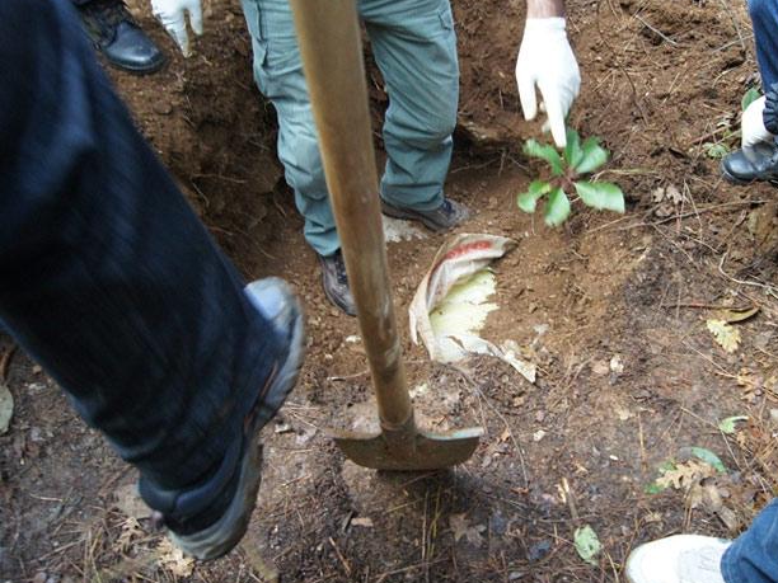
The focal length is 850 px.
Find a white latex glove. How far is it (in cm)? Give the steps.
Location: (547, 73)
Opposite edges: (542, 18), (557, 146)
Size in pixels = √((557 - 542)² + (146 - 18)²) = 129 px
Real size ≈ 19.7 cm
Distance from the camera = focal length · real size / size in pixels = 850 · 19.7 / 129 = 129.8 cm
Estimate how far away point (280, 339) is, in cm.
104.6
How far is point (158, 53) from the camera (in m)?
1.643
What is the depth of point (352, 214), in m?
0.927
